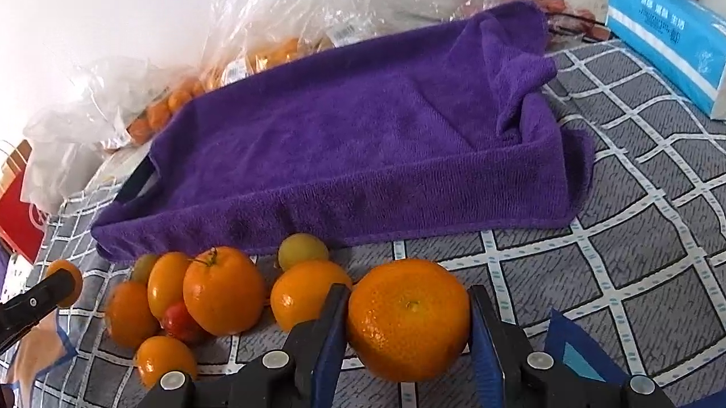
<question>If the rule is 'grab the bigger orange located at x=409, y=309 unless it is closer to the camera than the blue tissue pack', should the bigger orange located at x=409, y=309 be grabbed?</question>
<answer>no</answer>
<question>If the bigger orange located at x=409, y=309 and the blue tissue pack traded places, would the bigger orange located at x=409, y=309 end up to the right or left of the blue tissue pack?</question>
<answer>right</answer>
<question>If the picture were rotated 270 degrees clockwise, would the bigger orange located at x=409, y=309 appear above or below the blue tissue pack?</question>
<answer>below</answer>
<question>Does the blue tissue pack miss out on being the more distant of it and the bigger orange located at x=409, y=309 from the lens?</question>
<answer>no</answer>
